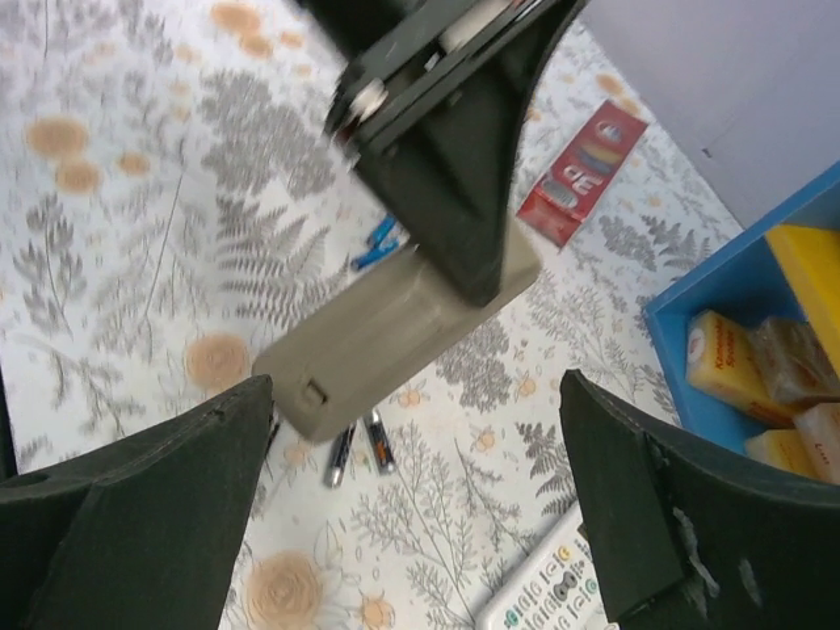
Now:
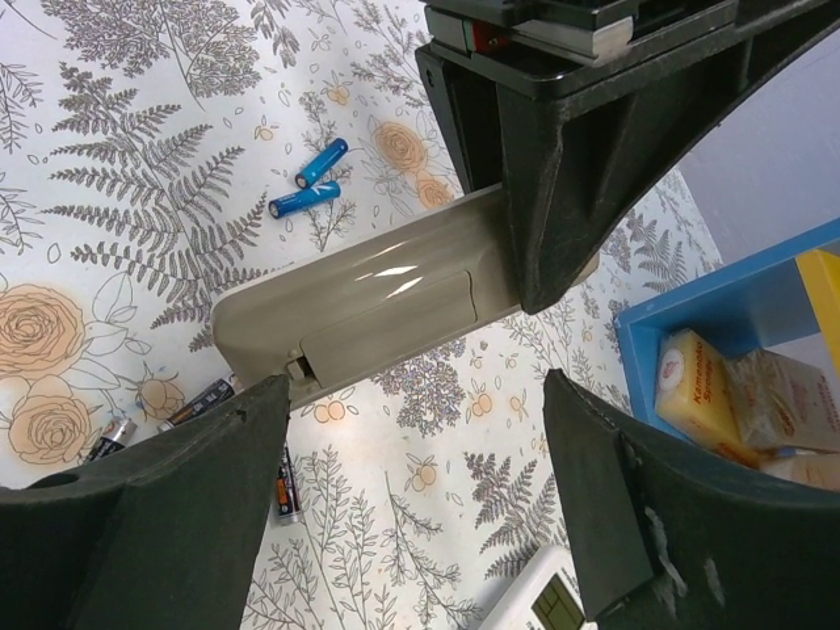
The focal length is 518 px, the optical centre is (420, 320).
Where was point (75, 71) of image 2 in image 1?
[223, 200]
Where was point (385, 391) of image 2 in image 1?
[448, 382]
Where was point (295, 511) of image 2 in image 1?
[392, 465]
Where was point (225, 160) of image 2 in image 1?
[319, 238]
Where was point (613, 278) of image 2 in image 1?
[639, 278]
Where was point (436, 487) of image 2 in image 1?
[495, 449]
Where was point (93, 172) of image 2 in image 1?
[241, 260]
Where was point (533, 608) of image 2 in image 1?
[578, 533]
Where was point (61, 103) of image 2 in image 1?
[218, 221]
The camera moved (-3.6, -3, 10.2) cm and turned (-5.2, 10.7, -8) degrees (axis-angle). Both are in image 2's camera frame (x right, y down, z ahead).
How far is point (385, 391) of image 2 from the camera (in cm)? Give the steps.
Same point in image 1: (448, 382)
Lens distortion: small
Without the rotation = (448, 382) rotated by (5.2, -10.7, 8) degrees = (346, 332)
Parallax in y = 332 - 391 = -59 px
Pixels from centre = 332 - 320 = 12 px
Depth = (focal length * move down - pixels from centre * move ahead) / parallax = (518 * (-3) - 12 * 10.2) / (-59) = (-1554 - 122.4) / (-59) = -1676.4 / (-59) = 28.4 cm
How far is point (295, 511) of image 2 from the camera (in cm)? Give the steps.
Same point in image 1: (392, 465)
Lens distortion: small
Without the rotation = (392, 465) rotated by (5.2, -10.7, 8) degrees = (278, 407)
Parallax in y = 407 - 511 = -104 px
Pixels from centre = 407 - 320 = 87 px
Depth = (focal length * move down - pixels from centre * move ahead) / parallax = (518 * (-3) - 87 * 10.2) / (-104) = (-1554 - 887.4) / (-104) = -2441.4 / (-104) = 23.5 cm
